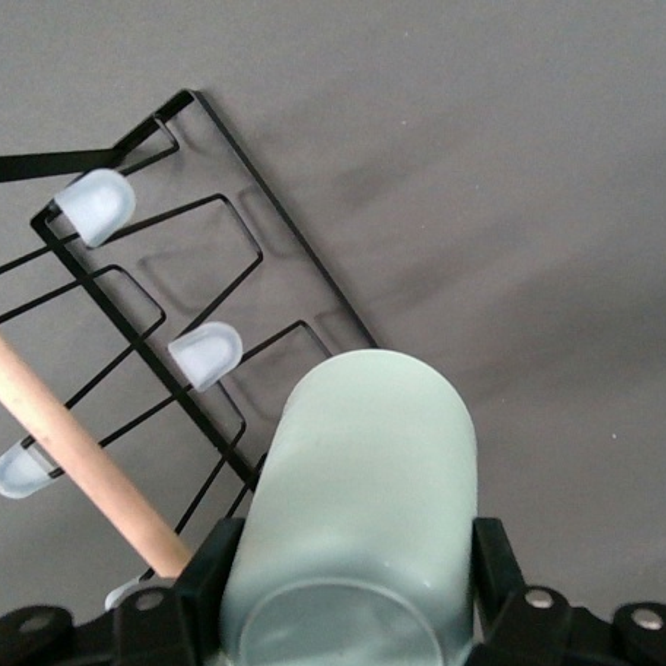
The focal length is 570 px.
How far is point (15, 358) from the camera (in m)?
0.190
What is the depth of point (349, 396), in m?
0.168
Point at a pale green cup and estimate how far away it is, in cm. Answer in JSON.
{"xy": [352, 542], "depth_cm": 12.0}
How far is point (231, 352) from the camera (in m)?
0.204
